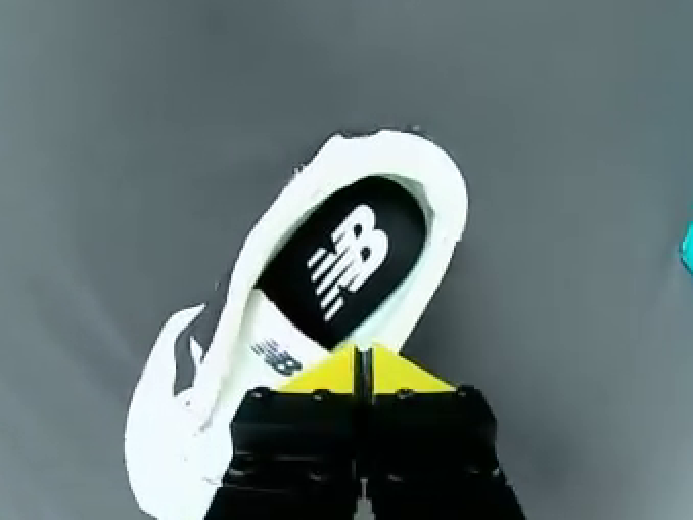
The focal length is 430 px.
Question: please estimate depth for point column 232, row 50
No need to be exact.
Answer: Its depth is about 24cm.

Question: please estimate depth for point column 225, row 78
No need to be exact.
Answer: Its depth is about 25cm.

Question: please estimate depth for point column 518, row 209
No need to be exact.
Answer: Its depth is about 26cm.

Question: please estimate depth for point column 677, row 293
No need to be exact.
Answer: Its depth is about 28cm.

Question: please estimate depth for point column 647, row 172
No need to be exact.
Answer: Its depth is about 27cm.

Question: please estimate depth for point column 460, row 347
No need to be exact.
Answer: Its depth is about 28cm.

